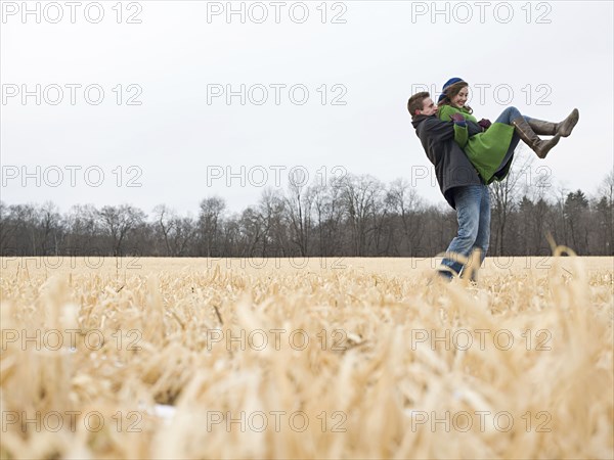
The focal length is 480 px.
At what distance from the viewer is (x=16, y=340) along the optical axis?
41.3 inches

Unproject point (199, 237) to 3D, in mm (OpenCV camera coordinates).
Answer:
(-13349, 949, 59781)

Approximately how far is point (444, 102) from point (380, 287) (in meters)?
2.68

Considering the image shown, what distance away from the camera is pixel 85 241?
56000 millimetres

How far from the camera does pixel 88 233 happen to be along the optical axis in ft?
196

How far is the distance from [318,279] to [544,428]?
2.77m

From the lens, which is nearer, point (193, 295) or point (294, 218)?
point (193, 295)

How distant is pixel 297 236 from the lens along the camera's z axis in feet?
190

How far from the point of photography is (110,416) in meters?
0.74

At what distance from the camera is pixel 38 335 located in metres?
1.15

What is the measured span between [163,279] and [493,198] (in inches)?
1901

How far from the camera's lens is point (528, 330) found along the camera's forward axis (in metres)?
1.17

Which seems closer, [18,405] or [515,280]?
[18,405]

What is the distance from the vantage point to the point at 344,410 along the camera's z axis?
28.8 inches

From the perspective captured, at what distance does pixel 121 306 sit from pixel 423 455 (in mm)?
1508

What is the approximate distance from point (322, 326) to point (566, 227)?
190 ft

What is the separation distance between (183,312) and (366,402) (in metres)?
1.15

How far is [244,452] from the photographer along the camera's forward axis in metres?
0.60

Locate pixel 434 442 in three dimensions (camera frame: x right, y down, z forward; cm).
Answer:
(17, 29, 66)

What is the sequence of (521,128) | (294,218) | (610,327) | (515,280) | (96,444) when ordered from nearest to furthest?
(96,444) → (610,327) → (515,280) → (521,128) → (294,218)

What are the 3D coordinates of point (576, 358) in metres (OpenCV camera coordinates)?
(0.43, 0.21, 0.77)

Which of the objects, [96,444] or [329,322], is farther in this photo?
[329,322]

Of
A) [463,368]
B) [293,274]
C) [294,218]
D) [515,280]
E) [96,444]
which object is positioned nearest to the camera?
[96,444]
